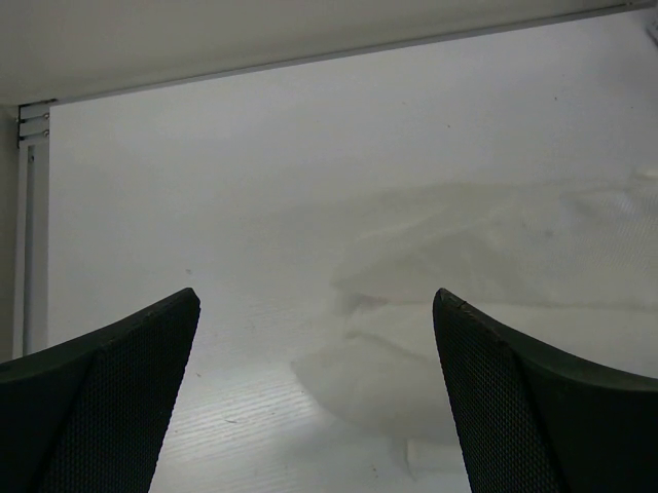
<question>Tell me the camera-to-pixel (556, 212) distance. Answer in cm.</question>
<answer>50.4 centimeters</answer>
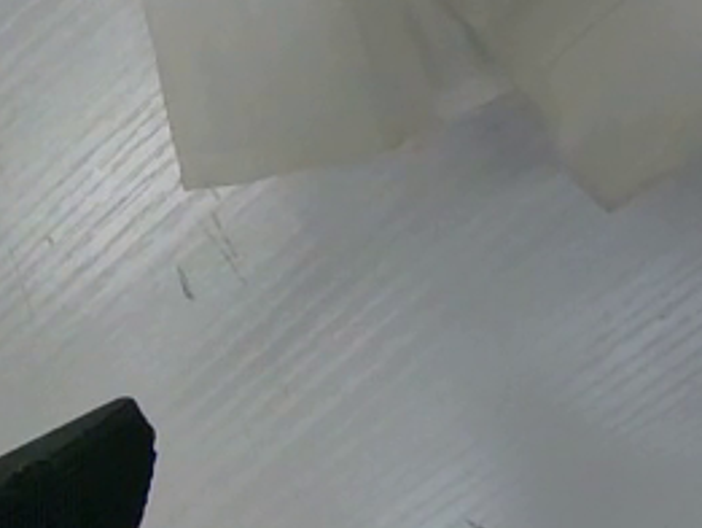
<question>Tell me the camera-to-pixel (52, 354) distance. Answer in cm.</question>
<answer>28.3 centimeters</answer>
